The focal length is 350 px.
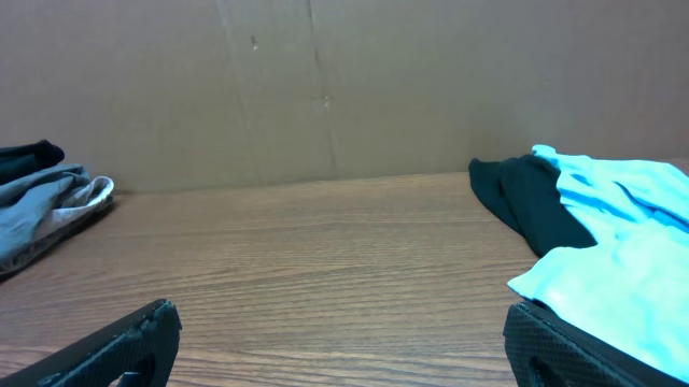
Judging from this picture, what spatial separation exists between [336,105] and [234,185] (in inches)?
10.16

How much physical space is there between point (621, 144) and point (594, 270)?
1.306ft

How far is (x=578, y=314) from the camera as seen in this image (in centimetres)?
28.2

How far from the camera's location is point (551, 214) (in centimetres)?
40.5

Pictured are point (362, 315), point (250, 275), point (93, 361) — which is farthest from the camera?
point (250, 275)

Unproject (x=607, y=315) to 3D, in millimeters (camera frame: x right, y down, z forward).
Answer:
(214, 100, 278)

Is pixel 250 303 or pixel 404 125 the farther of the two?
pixel 404 125

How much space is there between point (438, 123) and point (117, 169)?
630mm

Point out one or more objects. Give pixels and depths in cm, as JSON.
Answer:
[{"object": "light-blue garment", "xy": [624, 247], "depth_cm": 33.9}, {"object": "brown cardboard wall", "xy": [324, 86], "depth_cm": 59.1}]

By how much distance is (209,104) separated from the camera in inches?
24.40

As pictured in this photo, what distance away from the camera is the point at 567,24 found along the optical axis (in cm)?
52.0

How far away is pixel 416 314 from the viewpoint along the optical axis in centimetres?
33.5

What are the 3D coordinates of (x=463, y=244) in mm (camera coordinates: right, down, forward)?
(148, 64, 424)

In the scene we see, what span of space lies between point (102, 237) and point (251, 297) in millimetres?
340

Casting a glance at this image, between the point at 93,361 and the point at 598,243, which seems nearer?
the point at 93,361

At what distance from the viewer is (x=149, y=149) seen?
0.672 metres

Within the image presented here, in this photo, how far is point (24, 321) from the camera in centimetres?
39.6

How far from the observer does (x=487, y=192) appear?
0.511 meters
